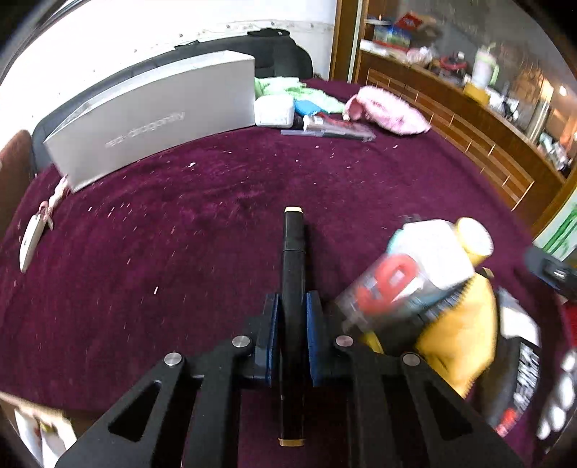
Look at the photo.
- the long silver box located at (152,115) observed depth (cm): 18.7
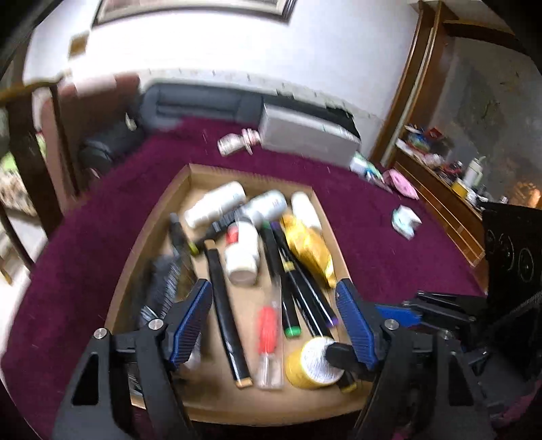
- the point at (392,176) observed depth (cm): 58.8
